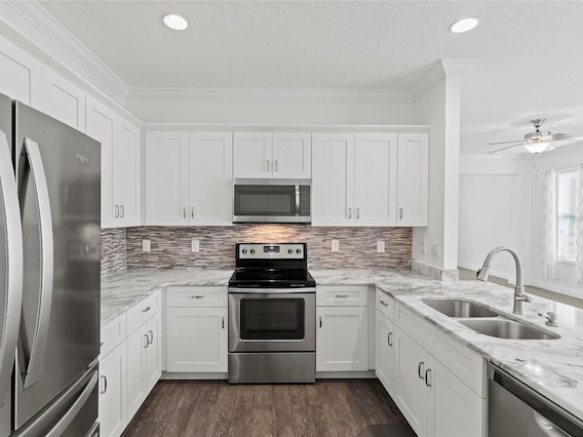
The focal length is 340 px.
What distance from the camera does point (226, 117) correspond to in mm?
3365

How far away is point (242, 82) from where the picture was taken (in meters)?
3.10

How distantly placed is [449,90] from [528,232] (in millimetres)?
5388

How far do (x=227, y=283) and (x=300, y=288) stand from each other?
0.62 meters

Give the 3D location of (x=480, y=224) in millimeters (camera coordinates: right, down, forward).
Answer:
(4014, 121, 7327)

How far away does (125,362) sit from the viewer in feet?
6.74

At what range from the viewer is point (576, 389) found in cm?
111

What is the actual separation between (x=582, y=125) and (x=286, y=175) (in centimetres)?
443

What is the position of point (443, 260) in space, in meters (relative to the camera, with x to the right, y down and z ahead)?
(1.27, 0.35, 2.86)

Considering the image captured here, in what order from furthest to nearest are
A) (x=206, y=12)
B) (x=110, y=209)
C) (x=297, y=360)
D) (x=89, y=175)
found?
(x=297, y=360) > (x=110, y=209) > (x=206, y=12) > (x=89, y=175)

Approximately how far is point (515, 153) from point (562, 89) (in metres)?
3.59

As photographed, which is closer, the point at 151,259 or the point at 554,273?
the point at 151,259

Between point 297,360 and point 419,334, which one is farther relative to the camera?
point 297,360

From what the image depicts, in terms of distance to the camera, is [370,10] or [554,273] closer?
[370,10]

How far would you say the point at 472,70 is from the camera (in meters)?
2.90

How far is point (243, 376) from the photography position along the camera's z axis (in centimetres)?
284

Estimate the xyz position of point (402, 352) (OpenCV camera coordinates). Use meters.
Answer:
(0.75, 0.91, 2.31)

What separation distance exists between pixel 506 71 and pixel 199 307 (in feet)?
10.8

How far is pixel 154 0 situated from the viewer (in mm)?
1907

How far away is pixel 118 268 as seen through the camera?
10.6 ft

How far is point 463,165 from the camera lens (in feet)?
22.9

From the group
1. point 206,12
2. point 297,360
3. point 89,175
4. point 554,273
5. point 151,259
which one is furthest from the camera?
point 554,273

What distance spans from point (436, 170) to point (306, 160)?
3.79 ft
